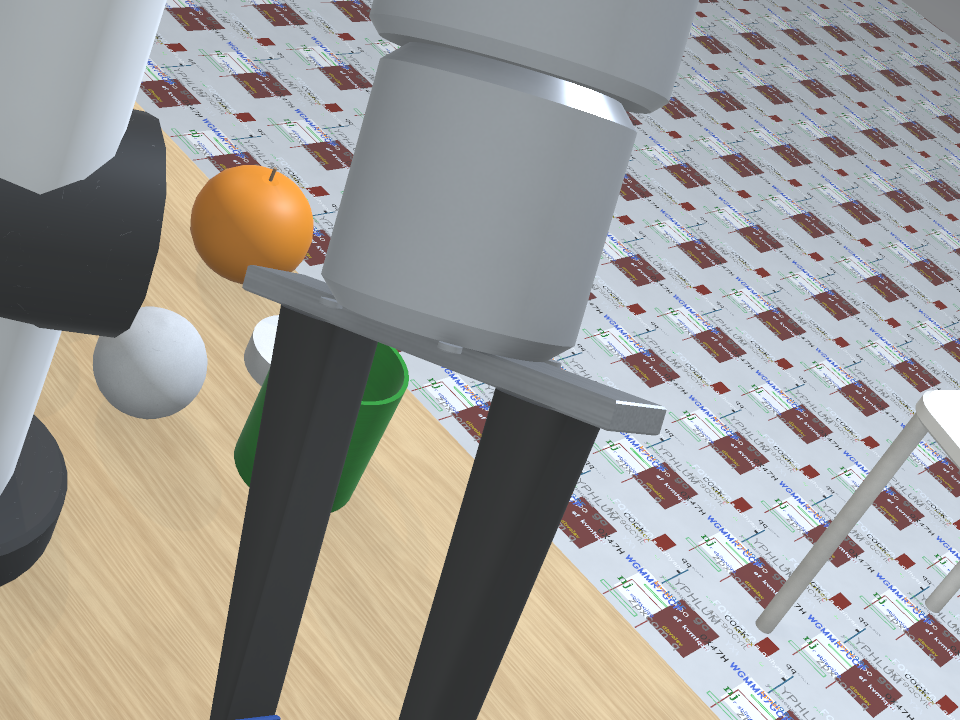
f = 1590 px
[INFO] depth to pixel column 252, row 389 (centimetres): 102
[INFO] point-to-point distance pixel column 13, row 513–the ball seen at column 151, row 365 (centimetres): 14
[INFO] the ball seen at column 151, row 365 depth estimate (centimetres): 91
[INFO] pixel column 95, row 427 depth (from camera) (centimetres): 93
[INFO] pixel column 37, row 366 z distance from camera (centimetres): 76
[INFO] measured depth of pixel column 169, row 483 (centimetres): 92
